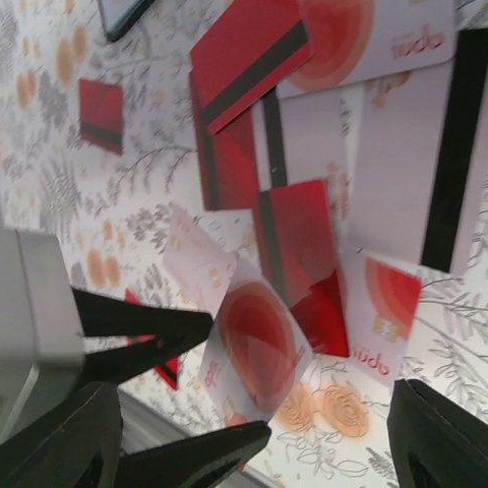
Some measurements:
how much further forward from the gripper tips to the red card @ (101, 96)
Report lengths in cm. 30.4 cm
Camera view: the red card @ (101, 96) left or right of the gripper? Left
